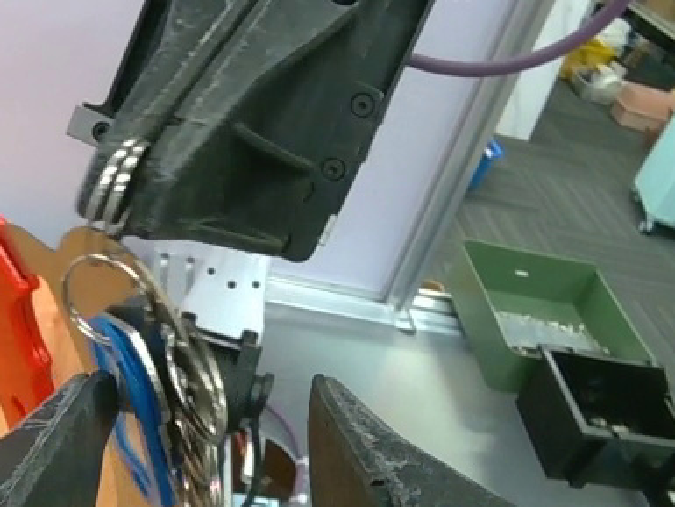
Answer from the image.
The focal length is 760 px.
| estimated depth of the point at <440, 483> (cm) | 10 |
| dist the point at <291, 327> to the point at <332, 7> (cm) | 68 |
| the point at <74, 262> depth from viewpoint (cm) | 14 |
| more distant: the point at <291, 327> or the point at <332, 7> | point at <291, 327> |
